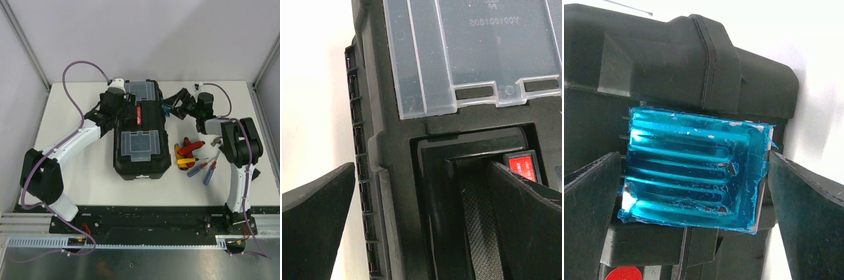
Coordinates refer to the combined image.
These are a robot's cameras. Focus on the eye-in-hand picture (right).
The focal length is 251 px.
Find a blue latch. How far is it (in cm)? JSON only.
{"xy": [694, 168], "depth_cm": 14.8}
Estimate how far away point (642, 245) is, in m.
0.154
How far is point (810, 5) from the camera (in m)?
0.229
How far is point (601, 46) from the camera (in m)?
0.147
